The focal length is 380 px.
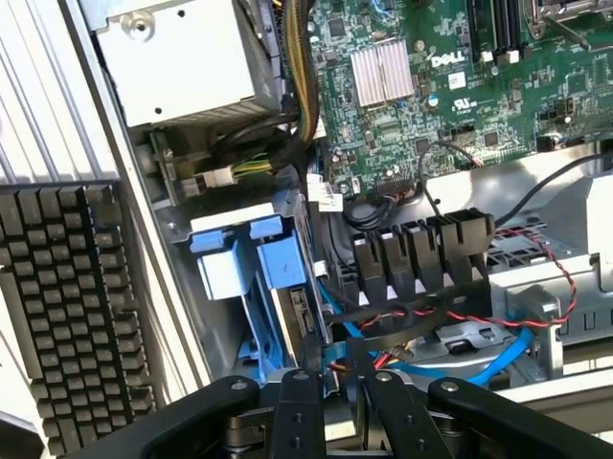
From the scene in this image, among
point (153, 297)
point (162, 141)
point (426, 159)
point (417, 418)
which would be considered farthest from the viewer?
point (153, 297)

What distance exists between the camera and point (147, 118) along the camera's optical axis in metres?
0.177

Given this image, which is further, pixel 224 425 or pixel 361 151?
pixel 361 151

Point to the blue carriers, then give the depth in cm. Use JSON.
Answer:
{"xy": [230, 263], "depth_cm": 20.5}

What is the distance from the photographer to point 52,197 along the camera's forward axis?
1.065ft

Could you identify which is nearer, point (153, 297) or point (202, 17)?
point (202, 17)

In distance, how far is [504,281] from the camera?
10.65 inches

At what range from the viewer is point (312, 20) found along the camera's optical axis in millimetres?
298

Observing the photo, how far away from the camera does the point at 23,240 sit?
13.33 inches

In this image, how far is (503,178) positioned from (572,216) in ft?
0.263

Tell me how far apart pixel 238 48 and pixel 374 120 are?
0.174 meters

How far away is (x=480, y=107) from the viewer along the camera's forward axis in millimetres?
315

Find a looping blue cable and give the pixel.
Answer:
[508,356]

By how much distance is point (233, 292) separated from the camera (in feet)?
0.687

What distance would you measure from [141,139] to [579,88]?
1.121 ft

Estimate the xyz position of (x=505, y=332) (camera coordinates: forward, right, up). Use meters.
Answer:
(0.275, 0.147, -0.073)

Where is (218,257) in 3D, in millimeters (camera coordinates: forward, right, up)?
(204, -47, -13)

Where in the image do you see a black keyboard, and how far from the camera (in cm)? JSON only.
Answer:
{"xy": [68, 297], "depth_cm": 35.5}

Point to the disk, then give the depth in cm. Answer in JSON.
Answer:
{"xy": [294, 316], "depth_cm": 22.3}

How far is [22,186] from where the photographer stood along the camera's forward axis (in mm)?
336

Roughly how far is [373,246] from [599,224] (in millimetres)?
155
